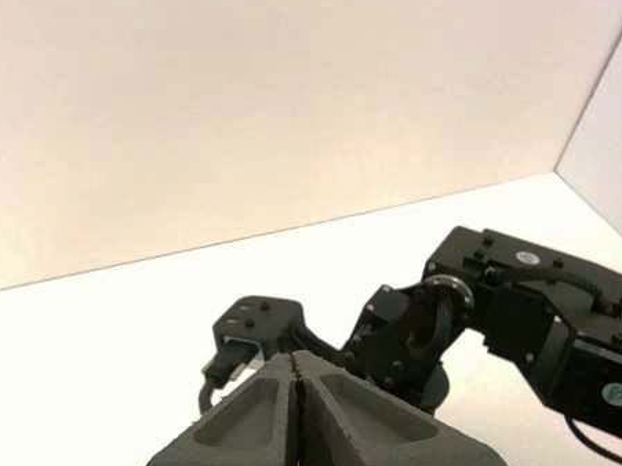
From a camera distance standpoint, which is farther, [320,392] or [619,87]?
[619,87]

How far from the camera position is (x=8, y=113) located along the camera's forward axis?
0.530 meters

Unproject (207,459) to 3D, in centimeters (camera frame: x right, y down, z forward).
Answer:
(-1.5, 3.2, 8.1)

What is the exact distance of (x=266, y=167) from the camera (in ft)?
2.311

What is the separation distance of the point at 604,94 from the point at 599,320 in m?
0.683

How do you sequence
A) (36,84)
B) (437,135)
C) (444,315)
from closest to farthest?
(444,315)
(36,84)
(437,135)

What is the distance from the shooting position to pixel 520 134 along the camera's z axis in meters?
0.863

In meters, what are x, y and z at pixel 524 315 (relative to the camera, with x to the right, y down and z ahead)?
(0.096, 0.038, 0.279)

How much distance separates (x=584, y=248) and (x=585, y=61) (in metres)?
0.243

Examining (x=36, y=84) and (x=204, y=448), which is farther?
(x=36, y=84)

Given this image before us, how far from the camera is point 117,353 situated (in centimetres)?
61.1

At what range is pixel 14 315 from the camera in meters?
0.630

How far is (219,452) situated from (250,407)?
18mm

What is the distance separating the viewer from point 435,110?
76.2 cm

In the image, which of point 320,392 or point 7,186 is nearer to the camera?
point 320,392

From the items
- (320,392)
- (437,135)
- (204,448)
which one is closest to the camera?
(204,448)

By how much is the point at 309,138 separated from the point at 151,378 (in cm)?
32.3

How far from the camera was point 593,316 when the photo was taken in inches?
10.70

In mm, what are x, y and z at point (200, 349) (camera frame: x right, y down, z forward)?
(-119, 126, 628)

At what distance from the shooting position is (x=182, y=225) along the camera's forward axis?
0.707 meters

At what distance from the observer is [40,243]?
635 mm

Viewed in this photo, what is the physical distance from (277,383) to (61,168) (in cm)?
54.5

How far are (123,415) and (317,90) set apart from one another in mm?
397
